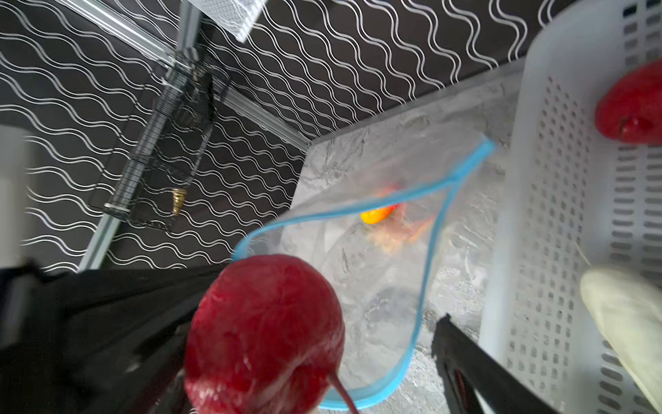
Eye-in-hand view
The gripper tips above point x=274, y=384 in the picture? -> Yes.
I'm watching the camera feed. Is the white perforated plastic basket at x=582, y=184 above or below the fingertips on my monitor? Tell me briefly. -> In the image, the white perforated plastic basket at x=582, y=184 is above the fingertips.
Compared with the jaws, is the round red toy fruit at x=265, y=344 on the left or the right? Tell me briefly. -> Left, that's it.
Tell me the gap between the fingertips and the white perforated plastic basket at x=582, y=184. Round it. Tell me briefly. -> Something like 27cm.
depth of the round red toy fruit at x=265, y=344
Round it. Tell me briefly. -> 7cm or so.
